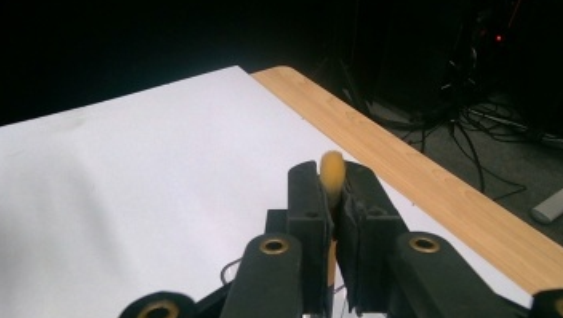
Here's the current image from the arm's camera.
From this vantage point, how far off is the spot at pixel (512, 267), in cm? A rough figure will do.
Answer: 32 centimetres
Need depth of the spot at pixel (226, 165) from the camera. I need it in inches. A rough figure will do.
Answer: 16 inches
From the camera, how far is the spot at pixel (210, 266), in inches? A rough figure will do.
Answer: 12 inches
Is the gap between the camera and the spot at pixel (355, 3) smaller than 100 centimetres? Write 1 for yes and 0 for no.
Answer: 0
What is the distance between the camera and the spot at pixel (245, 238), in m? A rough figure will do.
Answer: 0.33 metres
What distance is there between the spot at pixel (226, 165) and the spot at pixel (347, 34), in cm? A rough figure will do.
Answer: 121 centimetres
